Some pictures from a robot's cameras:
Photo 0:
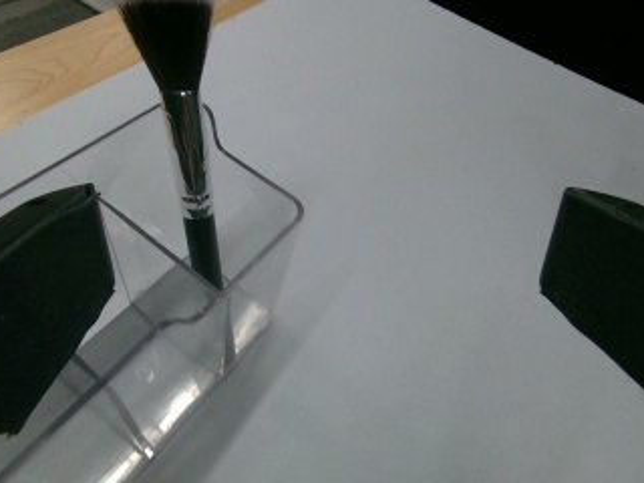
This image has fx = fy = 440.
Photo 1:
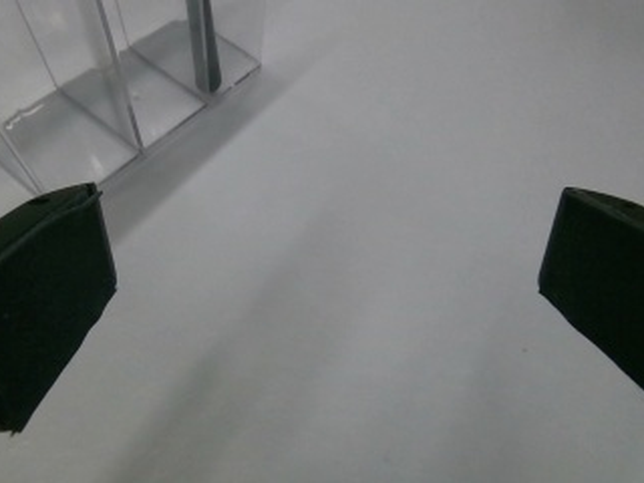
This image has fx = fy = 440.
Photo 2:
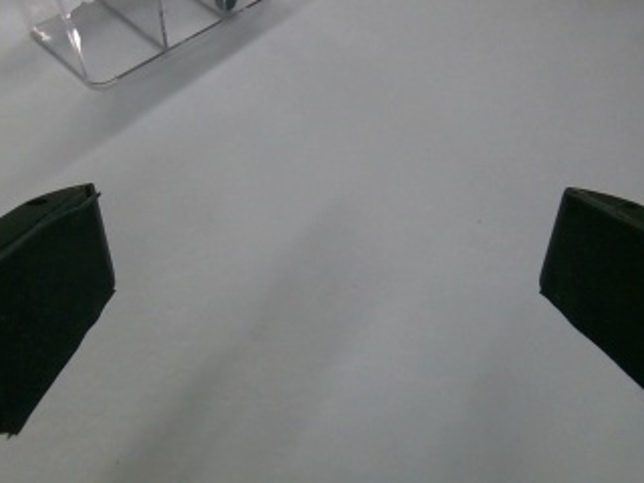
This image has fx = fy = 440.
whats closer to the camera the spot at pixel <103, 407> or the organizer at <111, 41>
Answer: The spot at pixel <103, 407> is closest.
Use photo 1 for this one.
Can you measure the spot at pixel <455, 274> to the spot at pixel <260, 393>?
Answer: Somewhere around 9.4cm.
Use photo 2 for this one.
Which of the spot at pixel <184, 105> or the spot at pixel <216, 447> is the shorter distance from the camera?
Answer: The nearer one is the spot at pixel <216, 447>.
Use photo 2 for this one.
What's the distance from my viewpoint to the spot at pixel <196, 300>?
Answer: That's 16.4cm.
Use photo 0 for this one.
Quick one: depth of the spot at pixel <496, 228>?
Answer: Its depth is about 29.1cm.
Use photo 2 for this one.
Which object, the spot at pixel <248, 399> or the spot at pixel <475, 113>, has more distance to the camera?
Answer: The farther one is the spot at pixel <475, 113>.
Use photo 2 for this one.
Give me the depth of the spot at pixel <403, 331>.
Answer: Somewhere near 17.2cm.
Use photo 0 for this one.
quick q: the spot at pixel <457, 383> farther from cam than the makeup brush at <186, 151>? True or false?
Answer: true
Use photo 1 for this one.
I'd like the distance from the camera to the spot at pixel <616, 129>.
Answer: Around 24.8cm.
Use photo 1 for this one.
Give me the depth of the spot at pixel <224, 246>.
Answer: 17.6cm from the camera.
